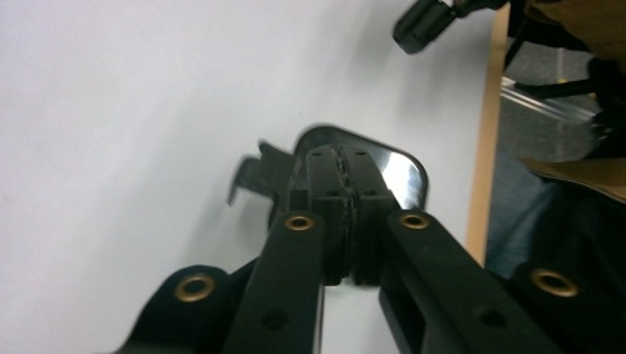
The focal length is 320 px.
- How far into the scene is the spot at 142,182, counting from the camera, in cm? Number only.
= 23.0
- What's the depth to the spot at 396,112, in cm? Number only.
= 29.2
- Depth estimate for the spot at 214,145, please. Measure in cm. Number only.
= 25.0
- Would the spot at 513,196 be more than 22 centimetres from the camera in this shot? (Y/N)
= Y
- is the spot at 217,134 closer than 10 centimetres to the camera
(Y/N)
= N
